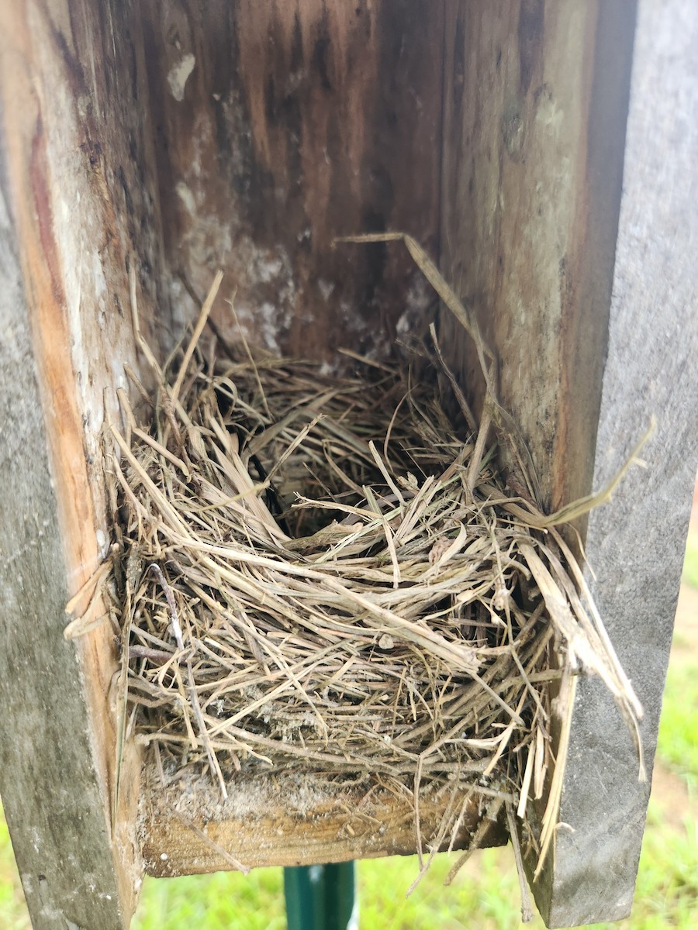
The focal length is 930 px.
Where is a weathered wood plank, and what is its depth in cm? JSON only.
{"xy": [285, 822], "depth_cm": 27.3}
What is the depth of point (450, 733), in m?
0.26
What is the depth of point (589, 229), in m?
0.23
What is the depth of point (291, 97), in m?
0.32
